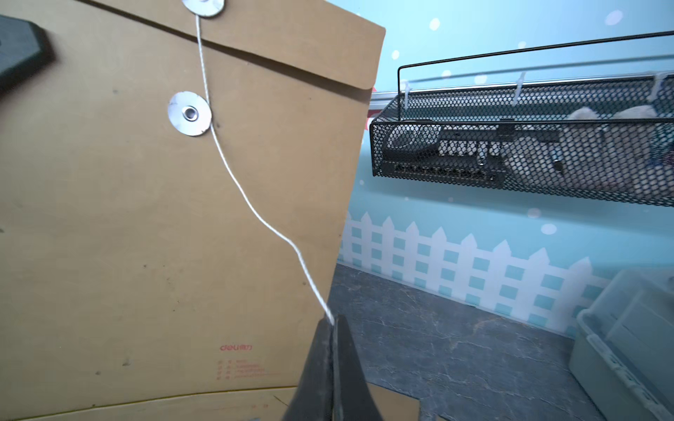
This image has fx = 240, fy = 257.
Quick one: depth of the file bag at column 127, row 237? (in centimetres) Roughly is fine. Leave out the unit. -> 15
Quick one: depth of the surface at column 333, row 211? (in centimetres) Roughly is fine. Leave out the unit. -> 19
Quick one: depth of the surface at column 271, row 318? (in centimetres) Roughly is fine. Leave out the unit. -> 20
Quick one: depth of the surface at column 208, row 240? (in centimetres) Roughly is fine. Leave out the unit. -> 17
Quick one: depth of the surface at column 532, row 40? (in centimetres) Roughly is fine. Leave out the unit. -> 36
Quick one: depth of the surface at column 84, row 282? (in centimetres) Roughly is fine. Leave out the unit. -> 15
